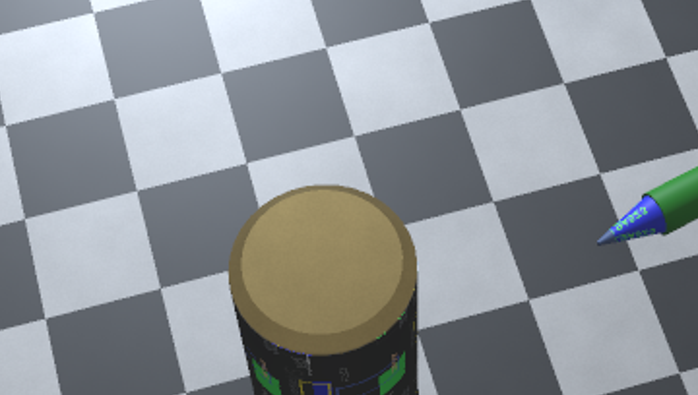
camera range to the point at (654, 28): 66.2 centimeters.
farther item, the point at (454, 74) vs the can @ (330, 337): The point at (454, 74).
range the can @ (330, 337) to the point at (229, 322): 15.5 centimeters.
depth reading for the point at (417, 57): 65.9 centimeters.
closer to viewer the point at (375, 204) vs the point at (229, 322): The point at (375, 204).
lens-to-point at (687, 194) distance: 60.6 centimeters.
